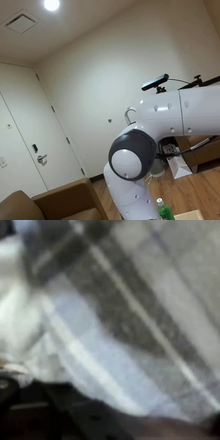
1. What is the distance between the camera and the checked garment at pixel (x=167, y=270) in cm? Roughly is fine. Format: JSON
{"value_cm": 10}
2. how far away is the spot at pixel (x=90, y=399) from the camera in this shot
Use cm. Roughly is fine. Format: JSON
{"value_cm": 10}
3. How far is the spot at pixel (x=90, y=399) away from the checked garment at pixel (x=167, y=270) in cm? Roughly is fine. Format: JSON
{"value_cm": 4}
